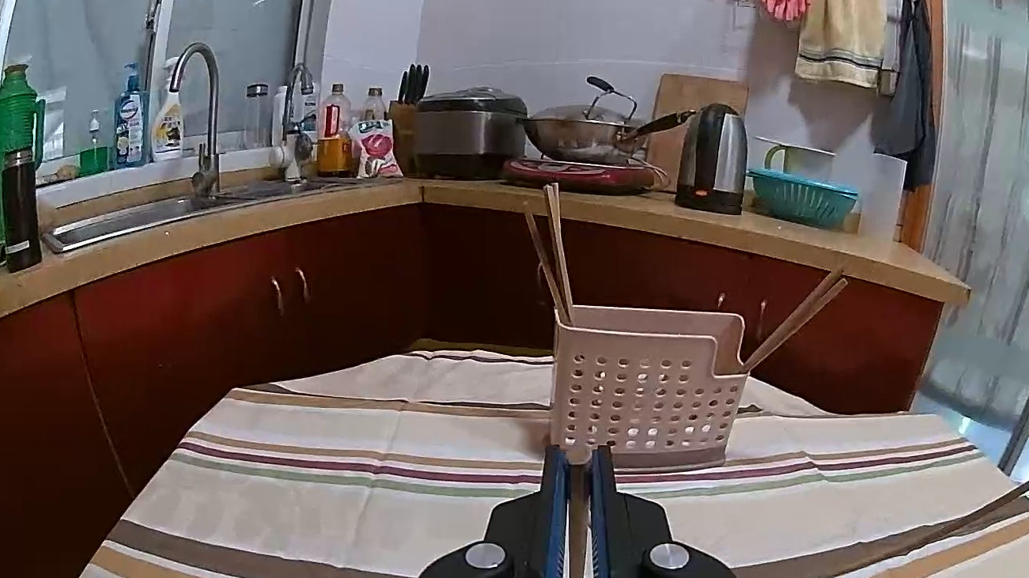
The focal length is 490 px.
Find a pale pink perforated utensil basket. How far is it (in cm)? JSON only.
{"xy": [651, 385], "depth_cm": 42.7}
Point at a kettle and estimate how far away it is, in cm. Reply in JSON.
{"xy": [713, 160], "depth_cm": 91.8}
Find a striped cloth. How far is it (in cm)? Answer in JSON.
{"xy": [357, 474], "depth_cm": 40.8}
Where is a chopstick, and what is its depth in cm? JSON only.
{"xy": [836, 282], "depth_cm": 38.4}
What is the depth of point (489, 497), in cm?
40.8
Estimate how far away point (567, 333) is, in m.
0.40
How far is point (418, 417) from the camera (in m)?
0.51
